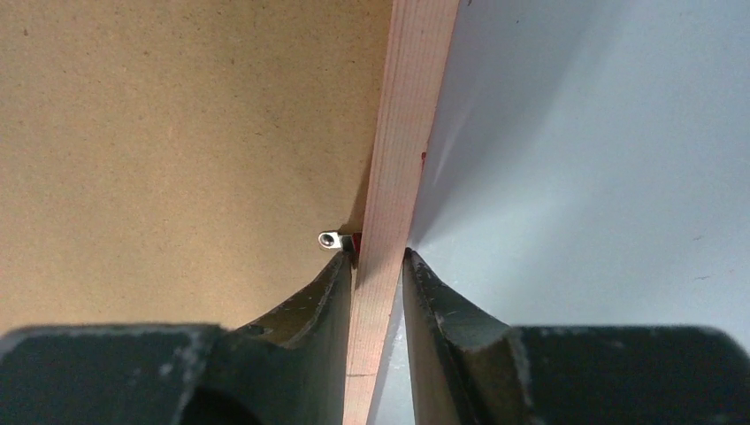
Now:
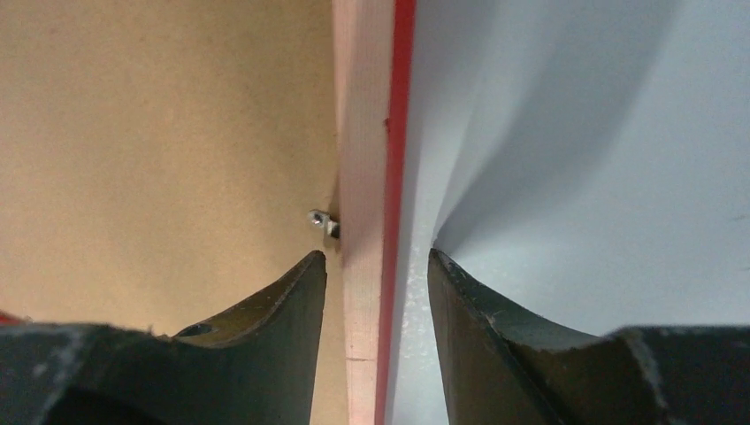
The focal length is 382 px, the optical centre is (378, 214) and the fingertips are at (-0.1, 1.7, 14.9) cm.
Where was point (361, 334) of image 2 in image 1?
[363, 351]
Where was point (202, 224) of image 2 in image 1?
[190, 245]
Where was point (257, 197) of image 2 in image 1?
[262, 218]
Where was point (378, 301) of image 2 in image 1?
[387, 318]
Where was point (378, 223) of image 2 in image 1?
[399, 249]
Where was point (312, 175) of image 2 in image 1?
[329, 199]
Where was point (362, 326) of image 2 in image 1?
[365, 343]
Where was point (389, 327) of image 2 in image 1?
[384, 340]
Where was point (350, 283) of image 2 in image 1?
[360, 302]
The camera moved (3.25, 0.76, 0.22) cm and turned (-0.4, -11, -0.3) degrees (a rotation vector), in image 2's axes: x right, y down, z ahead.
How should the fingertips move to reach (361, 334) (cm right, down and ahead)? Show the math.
Same point in image 1: (363, 351)
Lens distortion: small
Corrected for the turn = (363, 351) rotated by (0.4, 11, 0.3) degrees = (436, 350)
Shift in x = 436 - 361 = 75 px
Pixels from centre = 436 - 378 = 58 px
Depth = (focal length * move right - pixels from centre * move ahead) / shift = (382 * 3.25 - 58 * 0.22) / 75 = (1241.5 - 12.76) / 75 = 1228.74 / 75 = 16.4 cm
Right of the camera = (x - centre x) * depth / focal length = (361 - 378) * 16.4 / 382 = -0.7 cm
Down from the camera = (y - centre y) * depth / focal length = (334 - 214) * 16.4 / 382 = 5.2 cm
Offset = (right, down, depth) - fingertips = (-0.7, 5.2, 16.4) - (-0.1, 1.7, 14.9) = (-0.6, 3.5, 1.5) cm
Is that point where the fingertips would close? no
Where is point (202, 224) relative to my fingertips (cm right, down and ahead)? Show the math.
Same point in image 1: (190, 245)
Lens distortion: small
Corrected for the turn = (190, 245) rotated by (0.4, 11, 0.3) degrees = (274, 239)
Shift in x = 274 - 202 = 72 px
Pixels from centre = 274 - 378 = -104 px
Depth = (focal length * move right - pixels from centre * move ahead) / shift = (382 * 3.25 - (-104) * 0.22) / 72 = (1241.5 - (-22.88)) / 72 = 1264.38 / 72 = 17.6 cm
Right of the camera = (x - centre x) * depth / focal length = (202 - 378) * 17.6 / 382 = -8.1 cm
Down from the camera = (y - centre y) * depth / focal length = (224 - 214) * 17.6 / 382 = 0.5 cm
Offset = (right, down, depth) - fingertips = (-8.1, 0.5, 17.6) - (-0.1, 1.7, 14.9) = (-8.0, -1.2, 2.7) cm
Is that point where the fingertips would close? no
